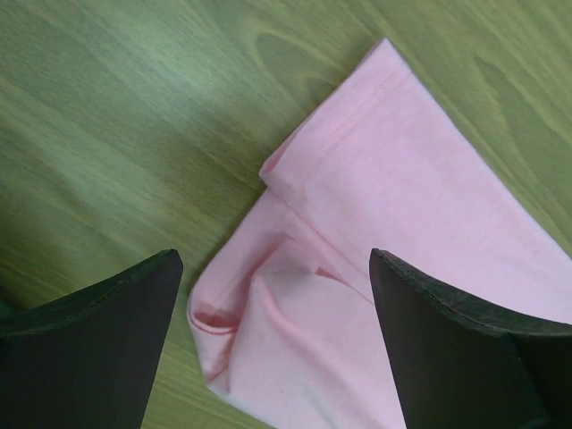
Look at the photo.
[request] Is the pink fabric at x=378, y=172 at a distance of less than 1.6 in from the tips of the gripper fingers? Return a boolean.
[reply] false
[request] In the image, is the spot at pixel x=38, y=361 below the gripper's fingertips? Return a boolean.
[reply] true
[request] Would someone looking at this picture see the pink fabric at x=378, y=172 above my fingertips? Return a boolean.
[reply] true
